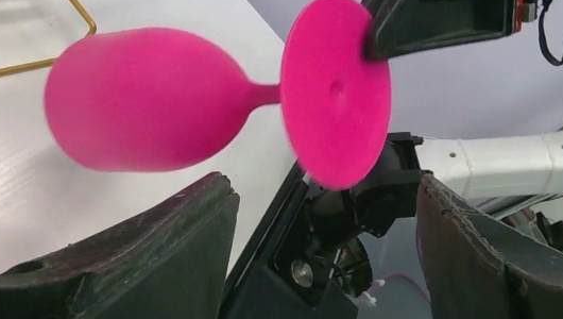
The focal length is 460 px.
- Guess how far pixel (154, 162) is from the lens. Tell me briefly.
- 0.228 m from the camera.
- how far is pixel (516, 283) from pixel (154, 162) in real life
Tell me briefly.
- Roughly 0.190 m.
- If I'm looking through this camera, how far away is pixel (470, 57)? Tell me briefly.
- The depth is 0.680 m.
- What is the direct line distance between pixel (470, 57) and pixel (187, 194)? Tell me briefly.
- approx 0.661 m
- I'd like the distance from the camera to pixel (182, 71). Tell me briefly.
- About 0.207 m from the camera.
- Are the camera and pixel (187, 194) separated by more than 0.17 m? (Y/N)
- N
